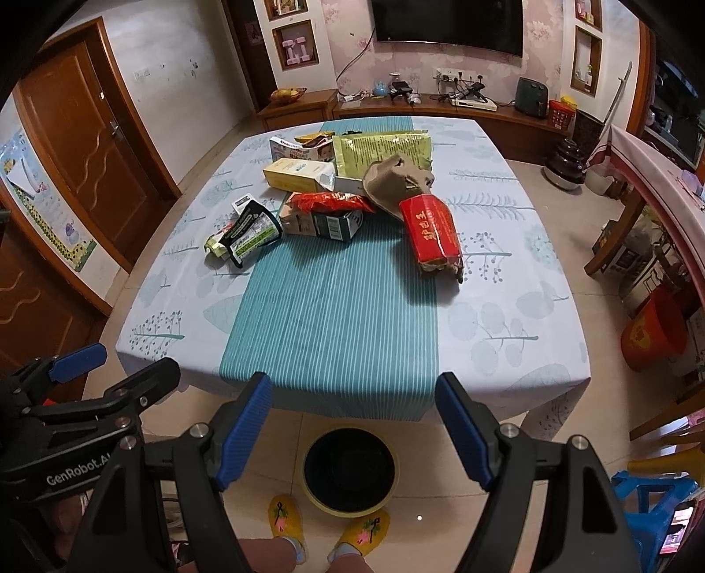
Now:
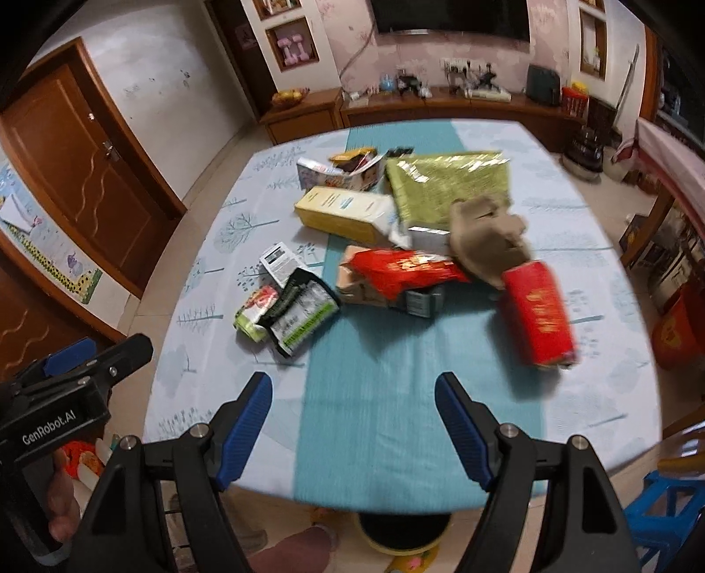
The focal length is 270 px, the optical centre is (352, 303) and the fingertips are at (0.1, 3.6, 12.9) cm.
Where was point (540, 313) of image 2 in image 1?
[424, 226]
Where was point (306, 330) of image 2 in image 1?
[253, 245]
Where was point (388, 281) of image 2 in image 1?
[308, 204]
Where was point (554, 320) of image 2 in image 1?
[435, 231]
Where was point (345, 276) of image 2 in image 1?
[286, 211]
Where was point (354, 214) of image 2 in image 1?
[303, 174]
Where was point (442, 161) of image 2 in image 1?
[377, 137]
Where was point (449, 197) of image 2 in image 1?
[378, 162]
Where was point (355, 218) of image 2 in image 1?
[303, 176]
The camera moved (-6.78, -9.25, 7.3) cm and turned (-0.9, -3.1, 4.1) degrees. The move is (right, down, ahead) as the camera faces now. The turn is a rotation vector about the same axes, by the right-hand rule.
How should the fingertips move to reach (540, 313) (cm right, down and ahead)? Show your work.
In image 1: (424, 226)
Lens distortion: too large to triangulate
Estimated depth: about 17.2 cm
Right of the camera: about 14.5 cm
Down from the camera: about 0.8 cm
From the fingertips = (right, down, depth) - fingertips = (14.5, 0.8, 17.2) - (0.1, 3.6, 12.9) = (14.4, -2.8, 4.3) cm
Would the fingertips close on that exact spot? no
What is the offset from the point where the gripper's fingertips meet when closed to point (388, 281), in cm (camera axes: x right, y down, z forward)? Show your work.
In image 1: (308, 204)
Lens distortion: too large to triangulate
Estimated depth: about 20.2 cm
Right of the camera = (x - centre x) * depth / focal length = (388 - 352) * 20.2 / 270 = 2.7 cm
Down from the camera = (y - centre y) * depth / focal length = (281 - 303) * 20.2 / 270 = -1.6 cm
From the fingertips = (right, down, depth) - fingertips = (2.7, -1.6, 20.2) - (0.1, 3.6, 12.9) = (2.6, -5.2, 7.3) cm
Would the fingertips close on that exact spot? no
